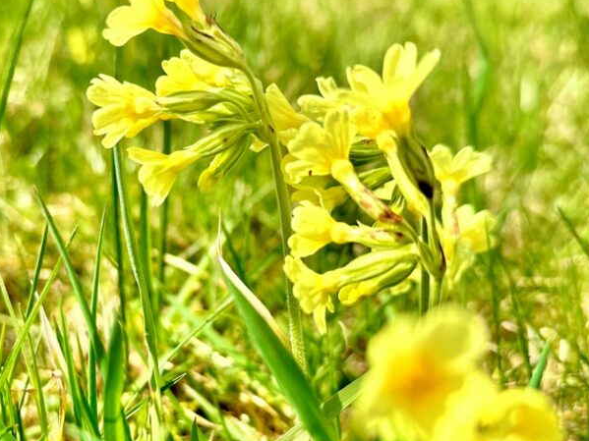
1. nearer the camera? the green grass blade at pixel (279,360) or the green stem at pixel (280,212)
green grass blade
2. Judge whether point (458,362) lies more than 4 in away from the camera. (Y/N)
Y
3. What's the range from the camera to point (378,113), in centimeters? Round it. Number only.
25
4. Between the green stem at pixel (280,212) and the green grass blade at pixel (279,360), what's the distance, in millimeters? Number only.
66
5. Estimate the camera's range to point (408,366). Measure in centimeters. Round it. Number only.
20
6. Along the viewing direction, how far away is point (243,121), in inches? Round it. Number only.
11
